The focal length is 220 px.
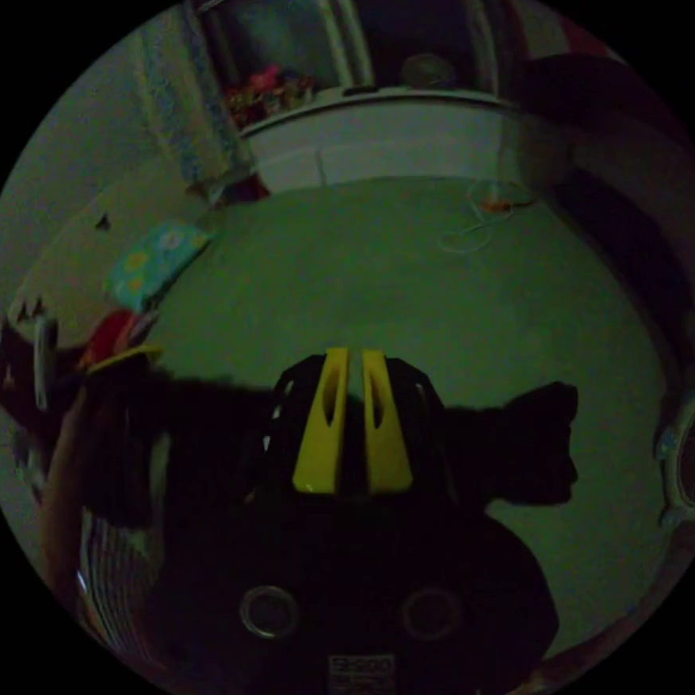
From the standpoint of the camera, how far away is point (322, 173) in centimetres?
109.4

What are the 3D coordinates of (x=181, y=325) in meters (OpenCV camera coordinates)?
(-0.564, -0.081, 0.637)

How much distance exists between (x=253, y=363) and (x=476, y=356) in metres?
0.46

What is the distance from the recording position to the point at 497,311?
0.40m

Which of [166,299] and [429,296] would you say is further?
[166,299]

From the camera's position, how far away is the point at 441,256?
0.53 meters

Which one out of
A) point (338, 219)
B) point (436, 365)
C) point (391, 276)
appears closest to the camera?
point (436, 365)

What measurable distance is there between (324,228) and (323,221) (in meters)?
0.07

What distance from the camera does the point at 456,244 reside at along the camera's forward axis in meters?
0.55

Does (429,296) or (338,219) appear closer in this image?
(429,296)

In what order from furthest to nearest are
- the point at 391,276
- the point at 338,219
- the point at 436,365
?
the point at 338,219
the point at 391,276
the point at 436,365

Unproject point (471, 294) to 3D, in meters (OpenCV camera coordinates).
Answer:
(0.275, -0.121, 0.442)

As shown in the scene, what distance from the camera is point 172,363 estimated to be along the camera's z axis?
0.55 meters

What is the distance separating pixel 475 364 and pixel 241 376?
0.47m

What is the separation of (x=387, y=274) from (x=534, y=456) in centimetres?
48.2

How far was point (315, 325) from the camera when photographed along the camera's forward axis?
0.48 m

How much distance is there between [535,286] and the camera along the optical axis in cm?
41.6

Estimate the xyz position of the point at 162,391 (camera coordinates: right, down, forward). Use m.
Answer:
(-0.506, 0.112, 0.482)

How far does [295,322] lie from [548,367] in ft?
1.76

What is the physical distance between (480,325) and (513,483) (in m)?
0.29

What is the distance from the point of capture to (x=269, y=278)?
25.10 inches

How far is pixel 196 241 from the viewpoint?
3.072 ft
